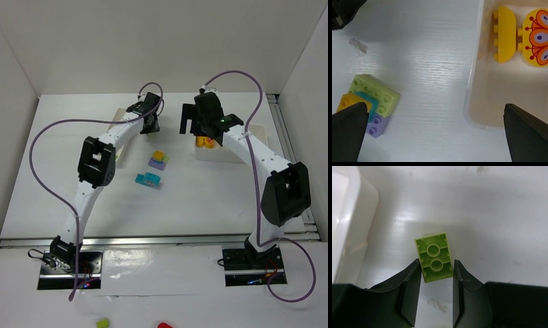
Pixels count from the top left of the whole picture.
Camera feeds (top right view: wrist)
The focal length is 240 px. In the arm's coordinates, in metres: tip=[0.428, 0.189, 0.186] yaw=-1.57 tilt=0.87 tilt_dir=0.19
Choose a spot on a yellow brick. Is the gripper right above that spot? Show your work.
Yellow brick: at (505, 33)
Going straight down, the gripper lands at: (468, 90)
Offset right in the image ≈ 0.045 m
Offset up in the image ≈ 0.066 m
Image right, in the arm's axes = (cos(yaw), sin(yaw)) = (cos(-1.57), sin(-1.57)) = (0.001, -1.000)
Image up, in the arm's axes = (-sin(yaw), cos(yaw)) = (1.000, 0.001)
Move = offset right × image right + offset up × image up = 0.045 × (0.001, -1.000) + 0.066 × (1.000, 0.001) = (0.066, -0.045) m
Target = tip + move = (0.428, 0.189) + (0.066, -0.045) = (0.494, 0.144) m
Distance to move = √(0.066² + (-0.045)²) = 0.080 m
Lined up (within 0.02 m)? 0.080 ≥ 0.02, so no
